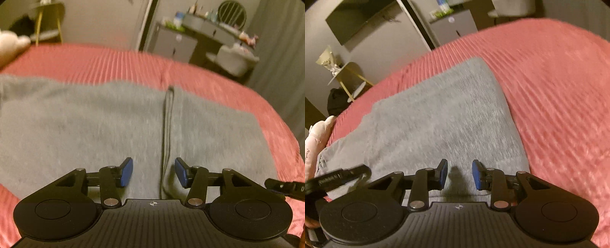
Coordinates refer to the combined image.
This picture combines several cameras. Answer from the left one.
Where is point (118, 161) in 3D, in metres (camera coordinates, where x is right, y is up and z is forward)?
(-0.046, -0.049, 0.192)

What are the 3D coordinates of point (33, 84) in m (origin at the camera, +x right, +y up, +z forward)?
(-0.246, 0.087, 0.212)

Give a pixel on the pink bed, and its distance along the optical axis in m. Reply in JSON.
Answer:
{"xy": [114, 61], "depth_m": 0.421}

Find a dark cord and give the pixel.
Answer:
(167, 124)

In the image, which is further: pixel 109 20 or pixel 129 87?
pixel 109 20

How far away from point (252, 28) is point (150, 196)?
2283 mm

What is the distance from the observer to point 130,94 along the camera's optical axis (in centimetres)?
27.5

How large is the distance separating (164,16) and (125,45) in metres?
0.645

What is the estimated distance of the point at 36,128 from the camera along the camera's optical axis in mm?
177

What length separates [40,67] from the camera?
312 mm

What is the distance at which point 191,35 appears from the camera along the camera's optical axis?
1281mm

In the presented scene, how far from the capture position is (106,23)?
1.400 meters

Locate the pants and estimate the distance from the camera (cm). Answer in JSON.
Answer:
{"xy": [95, 122], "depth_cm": 22.2}

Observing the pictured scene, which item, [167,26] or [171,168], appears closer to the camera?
[171,168]

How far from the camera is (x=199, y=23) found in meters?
1.152

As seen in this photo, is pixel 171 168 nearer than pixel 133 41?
Yes

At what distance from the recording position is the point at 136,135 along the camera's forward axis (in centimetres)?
22.0

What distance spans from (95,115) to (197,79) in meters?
0.416

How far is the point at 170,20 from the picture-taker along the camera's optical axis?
4.503 ft

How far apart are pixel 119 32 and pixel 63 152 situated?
1.844 metres
